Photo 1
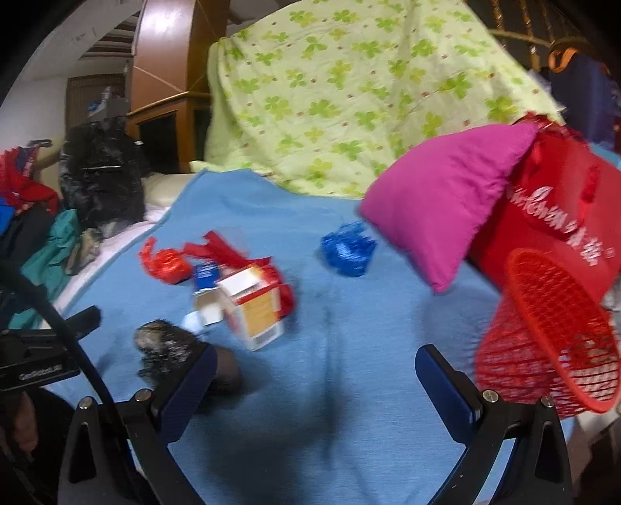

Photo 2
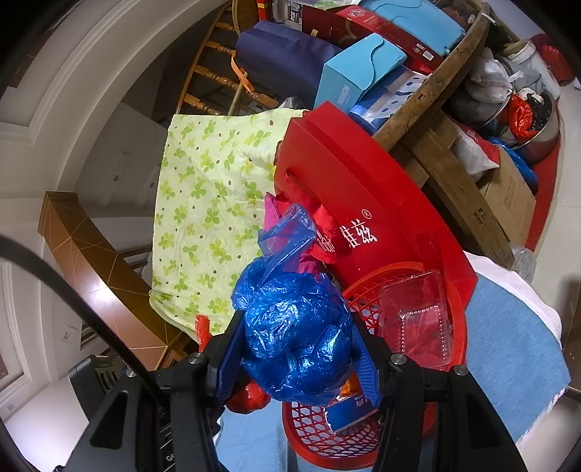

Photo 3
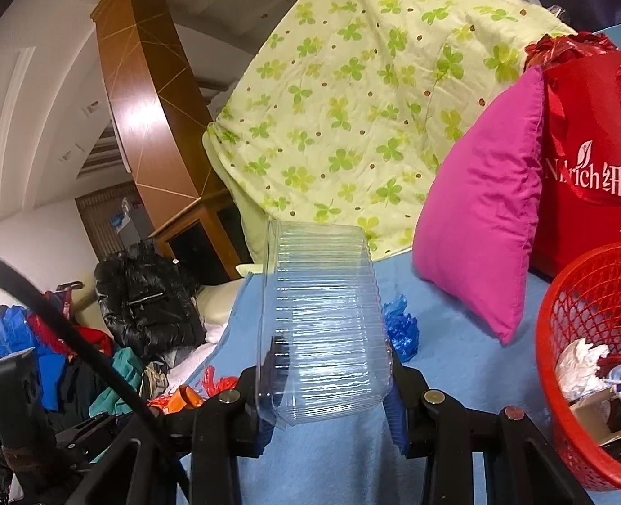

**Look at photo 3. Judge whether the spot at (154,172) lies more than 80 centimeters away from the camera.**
yes

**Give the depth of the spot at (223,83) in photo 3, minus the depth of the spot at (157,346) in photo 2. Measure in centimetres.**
232.0 centimeters

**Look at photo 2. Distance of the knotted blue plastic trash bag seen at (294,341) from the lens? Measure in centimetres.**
10.0 centimeters

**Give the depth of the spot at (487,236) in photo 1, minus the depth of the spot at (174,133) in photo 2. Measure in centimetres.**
-76.7 centimeters

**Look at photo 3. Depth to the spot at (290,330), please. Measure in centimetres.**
8.4 centimeters

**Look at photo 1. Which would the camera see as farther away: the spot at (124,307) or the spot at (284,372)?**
the spot at (124,307)

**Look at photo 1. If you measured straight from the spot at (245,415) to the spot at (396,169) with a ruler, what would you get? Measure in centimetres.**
54.1 centimeters

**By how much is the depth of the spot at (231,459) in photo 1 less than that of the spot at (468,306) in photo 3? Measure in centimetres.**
20.4 centimeters

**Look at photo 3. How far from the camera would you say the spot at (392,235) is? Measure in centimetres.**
90.9 centimeters

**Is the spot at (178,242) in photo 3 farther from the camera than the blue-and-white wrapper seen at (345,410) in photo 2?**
yes

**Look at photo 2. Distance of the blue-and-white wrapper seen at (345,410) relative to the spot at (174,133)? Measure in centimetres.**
159.6 centimeters

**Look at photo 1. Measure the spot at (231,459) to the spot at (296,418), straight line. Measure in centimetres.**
7.6 centimeters

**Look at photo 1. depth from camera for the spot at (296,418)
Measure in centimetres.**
19.8 centimeters

